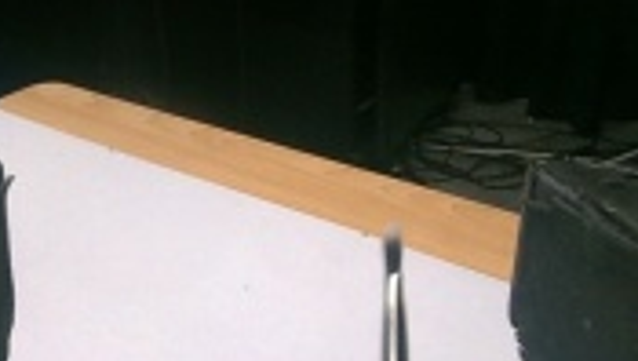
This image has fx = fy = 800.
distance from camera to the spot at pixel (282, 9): 161.0 centimeters
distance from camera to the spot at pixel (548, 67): 206.9 centimeters
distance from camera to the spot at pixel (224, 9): 164.9 centimeters
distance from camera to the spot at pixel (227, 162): 56.6 centimeters
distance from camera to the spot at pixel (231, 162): 56.5 centimeters
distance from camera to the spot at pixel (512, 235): 48.7 centimeters
